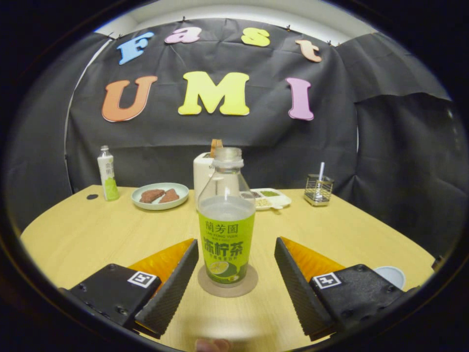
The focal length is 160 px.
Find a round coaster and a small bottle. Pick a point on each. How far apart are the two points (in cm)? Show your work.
Round coaster: at (237, 291), depth ~ 16.5 cm
Small bottle: at (226, 203), depth ~ 14.6 cm
Gap in the image plane ~ 15.5 cm
Depth gap = 16.5 - 14.6 = 1.9 cm
Distance = sqrt(gap in the image plane**2 + depth gap**2) = sqrt(15.5**2 + 1.9**2) = 15.6 cm
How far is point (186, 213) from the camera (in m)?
0.41
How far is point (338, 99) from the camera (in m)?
0.72
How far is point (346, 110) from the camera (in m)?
0.73
